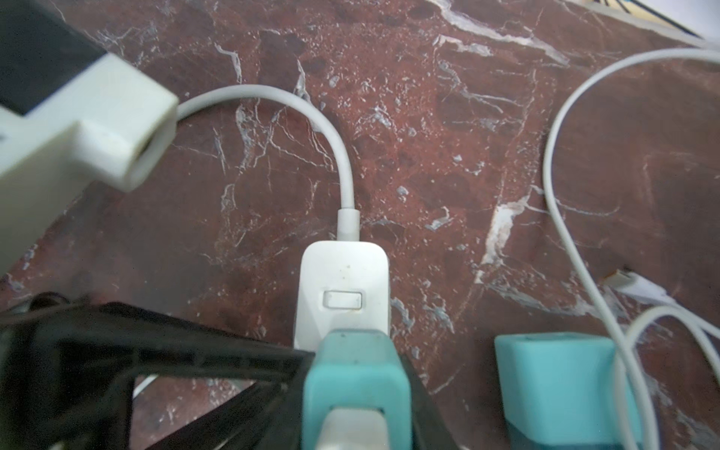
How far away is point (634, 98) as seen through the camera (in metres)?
0.151

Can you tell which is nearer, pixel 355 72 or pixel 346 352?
pixel 346 352

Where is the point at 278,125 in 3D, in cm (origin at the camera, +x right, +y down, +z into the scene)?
(-4.9, -5.8, 16.5)

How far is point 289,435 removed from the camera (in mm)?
61

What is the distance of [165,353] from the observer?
0.220 ft

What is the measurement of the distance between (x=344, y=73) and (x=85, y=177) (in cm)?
14.4

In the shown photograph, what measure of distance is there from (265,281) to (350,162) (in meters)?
0.081

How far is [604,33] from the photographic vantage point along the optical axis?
164mm

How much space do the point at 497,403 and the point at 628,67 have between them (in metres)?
0.201

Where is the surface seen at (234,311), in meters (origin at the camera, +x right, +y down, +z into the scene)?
(-0.065, 0.046, 0.138)

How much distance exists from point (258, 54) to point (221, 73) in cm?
2.9

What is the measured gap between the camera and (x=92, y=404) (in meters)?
0.054

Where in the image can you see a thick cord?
[334, 149]

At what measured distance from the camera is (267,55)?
179mm

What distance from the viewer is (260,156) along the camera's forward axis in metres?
0.160

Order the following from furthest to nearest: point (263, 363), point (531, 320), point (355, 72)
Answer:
1. point (355, 72)
2. point (531, 320)
3. point (263, 363)

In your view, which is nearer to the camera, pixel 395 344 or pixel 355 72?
pixel 395 344

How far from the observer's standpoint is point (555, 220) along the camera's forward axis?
130mm
